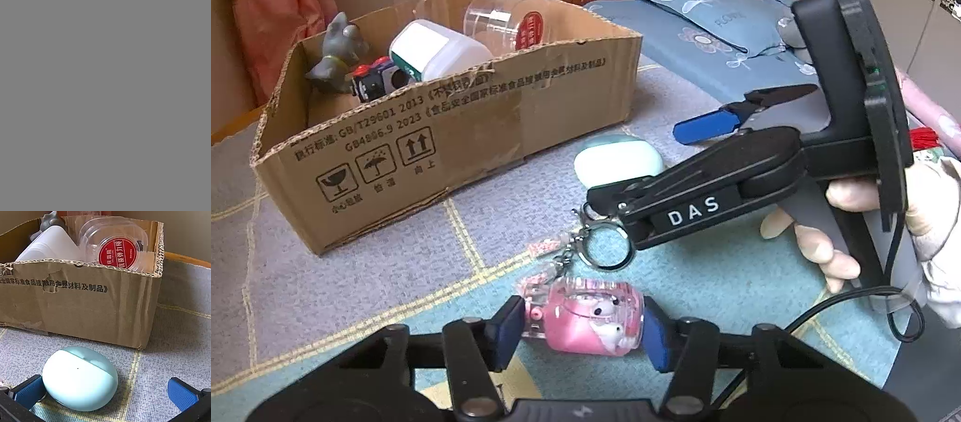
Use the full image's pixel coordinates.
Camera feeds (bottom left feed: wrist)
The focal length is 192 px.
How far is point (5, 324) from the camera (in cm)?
18.9
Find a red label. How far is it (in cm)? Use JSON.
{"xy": [113, 246], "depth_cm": 18.7}
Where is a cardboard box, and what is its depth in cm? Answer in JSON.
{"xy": [52, 302], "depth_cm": 15.2}
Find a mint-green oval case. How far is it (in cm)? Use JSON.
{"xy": [80, 378], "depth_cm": 13.0}
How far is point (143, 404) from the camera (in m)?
0.139
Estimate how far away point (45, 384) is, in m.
0.132
